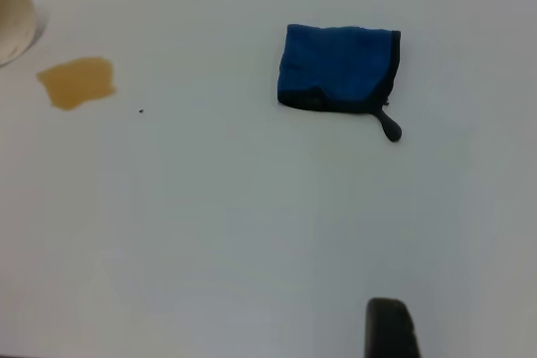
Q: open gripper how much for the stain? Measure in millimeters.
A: Roughly 69 millimeters
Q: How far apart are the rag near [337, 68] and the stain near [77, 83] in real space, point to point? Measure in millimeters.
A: Roughly 263 millimeters
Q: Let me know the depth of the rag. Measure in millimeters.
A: Roughly 609 millimeters
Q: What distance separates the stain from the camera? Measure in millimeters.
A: Roughly 614 millimeters
